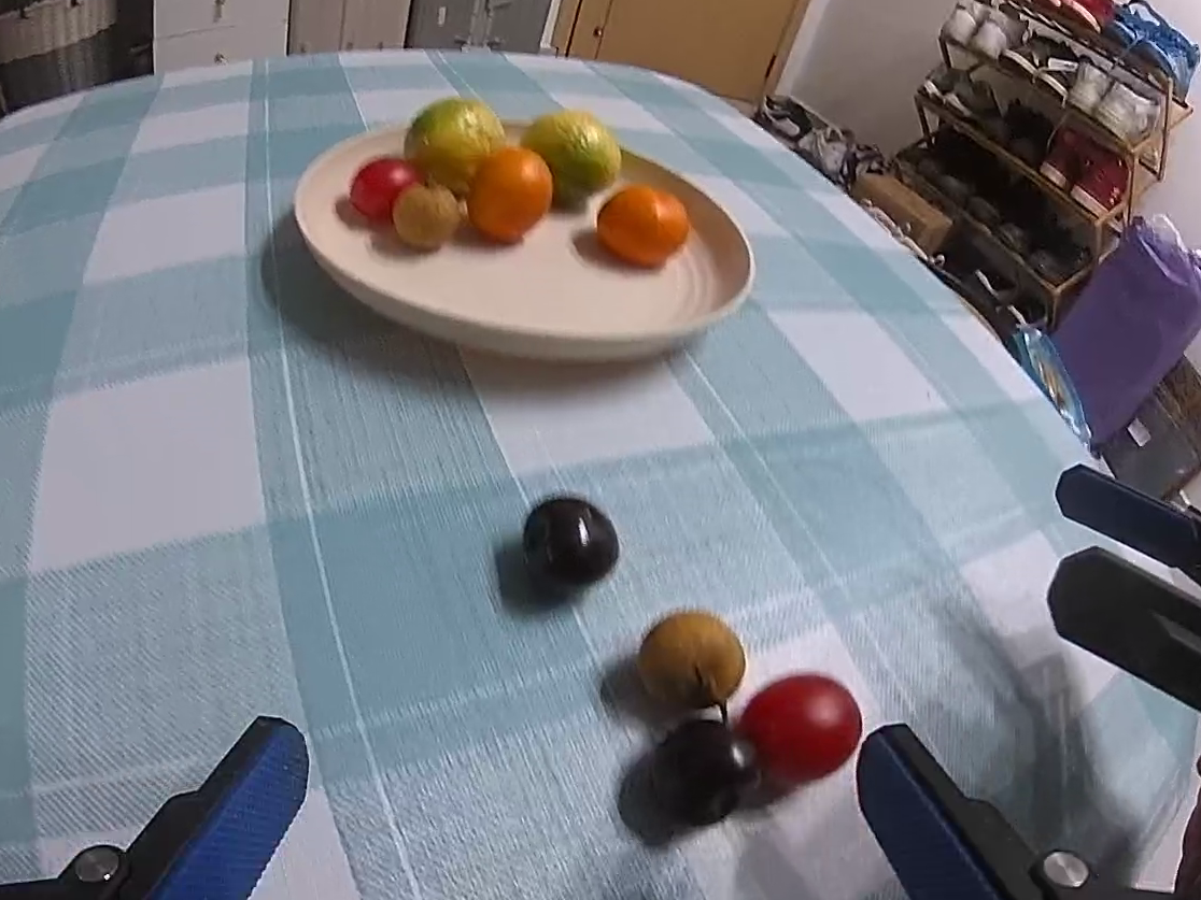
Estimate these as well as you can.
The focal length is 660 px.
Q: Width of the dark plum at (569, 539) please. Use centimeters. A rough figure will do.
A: ~3 cm
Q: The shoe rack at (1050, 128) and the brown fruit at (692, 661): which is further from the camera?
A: the shoe rack
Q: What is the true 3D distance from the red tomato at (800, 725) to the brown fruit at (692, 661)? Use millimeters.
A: ~35 mm
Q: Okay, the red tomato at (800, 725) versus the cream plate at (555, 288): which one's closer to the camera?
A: the red tomato
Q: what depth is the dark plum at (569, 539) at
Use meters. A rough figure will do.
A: ~0.19 m
